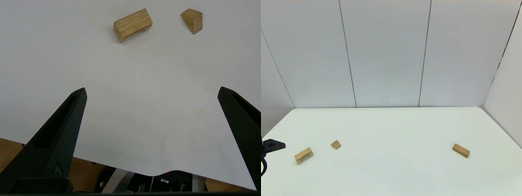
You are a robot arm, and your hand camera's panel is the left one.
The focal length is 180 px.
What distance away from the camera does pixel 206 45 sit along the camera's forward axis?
1.119 feet

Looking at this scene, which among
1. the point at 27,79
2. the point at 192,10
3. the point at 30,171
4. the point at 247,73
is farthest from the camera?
the point at 247,73

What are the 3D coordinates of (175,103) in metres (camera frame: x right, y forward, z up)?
(0.086, 0.331, -0.011)

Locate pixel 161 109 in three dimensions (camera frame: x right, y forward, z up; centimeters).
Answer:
(5.9, 32.7, -2.1)

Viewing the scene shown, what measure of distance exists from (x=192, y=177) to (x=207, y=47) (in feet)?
0.868

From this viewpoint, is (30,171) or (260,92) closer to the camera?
(30,171)

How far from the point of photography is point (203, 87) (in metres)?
0.340

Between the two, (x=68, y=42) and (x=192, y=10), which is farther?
(x=192, y=10)

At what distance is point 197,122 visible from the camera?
337 millimetres

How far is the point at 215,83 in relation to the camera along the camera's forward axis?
0.343 m

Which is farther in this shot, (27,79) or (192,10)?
(192,10)

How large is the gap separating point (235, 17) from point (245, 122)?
35.3 cm

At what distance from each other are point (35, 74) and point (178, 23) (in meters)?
0.270

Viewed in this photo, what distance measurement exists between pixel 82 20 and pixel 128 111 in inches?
6.98

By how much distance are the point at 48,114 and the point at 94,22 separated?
0.578 feet

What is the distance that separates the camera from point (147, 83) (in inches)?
12.74

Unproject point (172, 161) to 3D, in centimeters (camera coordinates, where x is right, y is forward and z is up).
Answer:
(8.0, 32.9, -12.1)

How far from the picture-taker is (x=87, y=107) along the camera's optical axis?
30.8cm

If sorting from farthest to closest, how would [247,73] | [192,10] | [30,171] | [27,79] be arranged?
[247,73] → [192,10] → [27,79] → [30,171]

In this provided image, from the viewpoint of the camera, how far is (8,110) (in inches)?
11.47

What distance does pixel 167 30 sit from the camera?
1.082 feet

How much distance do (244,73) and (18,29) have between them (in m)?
0.427

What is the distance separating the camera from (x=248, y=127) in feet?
0.289
